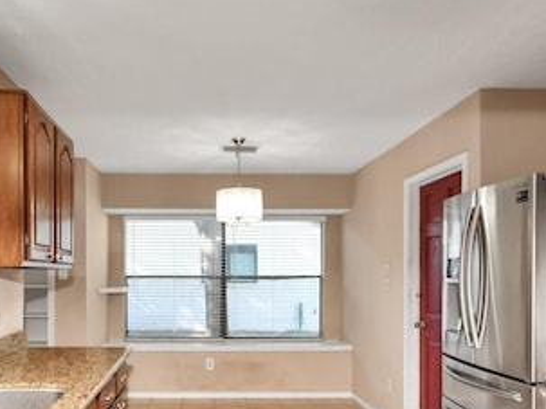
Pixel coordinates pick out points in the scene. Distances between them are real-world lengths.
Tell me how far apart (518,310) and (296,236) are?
374 cm

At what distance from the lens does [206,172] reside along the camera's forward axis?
18.4 feet

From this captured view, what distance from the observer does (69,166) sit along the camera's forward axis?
3.17 metres

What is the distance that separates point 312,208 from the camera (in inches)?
229

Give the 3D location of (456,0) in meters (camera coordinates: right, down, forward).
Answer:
(0.73, -0.83, 2.32)

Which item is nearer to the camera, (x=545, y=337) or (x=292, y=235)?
(x=545, y=337)

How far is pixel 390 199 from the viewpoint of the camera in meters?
4.80

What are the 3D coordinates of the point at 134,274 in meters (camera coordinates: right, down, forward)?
(-1.68, 0.85, 5.72)

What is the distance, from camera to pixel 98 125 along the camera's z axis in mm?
3792

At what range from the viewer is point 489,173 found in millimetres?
3333

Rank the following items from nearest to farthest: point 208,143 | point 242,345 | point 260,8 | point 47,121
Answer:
point 260,8 < point 47,121 < point 208,143 < point 242,345

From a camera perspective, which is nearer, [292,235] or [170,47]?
[170,47]

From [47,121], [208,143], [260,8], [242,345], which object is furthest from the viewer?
[242,345]

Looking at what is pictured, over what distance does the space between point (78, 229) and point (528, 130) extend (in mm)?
3778

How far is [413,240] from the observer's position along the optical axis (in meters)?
4.34

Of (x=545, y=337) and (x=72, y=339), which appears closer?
(x=545, y=337)

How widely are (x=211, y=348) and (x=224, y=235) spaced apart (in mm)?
1368

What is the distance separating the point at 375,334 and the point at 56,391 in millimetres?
3628

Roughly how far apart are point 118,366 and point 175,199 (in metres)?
3.25

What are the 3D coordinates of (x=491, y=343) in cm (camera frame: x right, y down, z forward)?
(108, 72, 264)

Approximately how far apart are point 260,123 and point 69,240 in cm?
168

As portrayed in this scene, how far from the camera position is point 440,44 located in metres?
2.73

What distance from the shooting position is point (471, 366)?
2808mm
